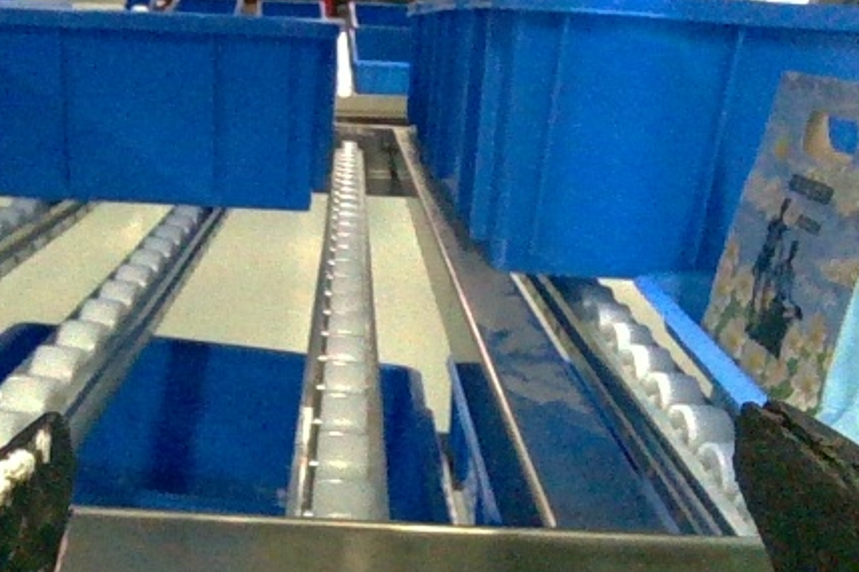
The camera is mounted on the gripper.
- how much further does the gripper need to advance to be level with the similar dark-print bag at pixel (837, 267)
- About 19.8 centimetres.
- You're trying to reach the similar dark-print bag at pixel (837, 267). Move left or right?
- Right, that's it.
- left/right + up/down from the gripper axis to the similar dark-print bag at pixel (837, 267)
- You'd move 18.9 centimetres right and 10.0 centimetres down.
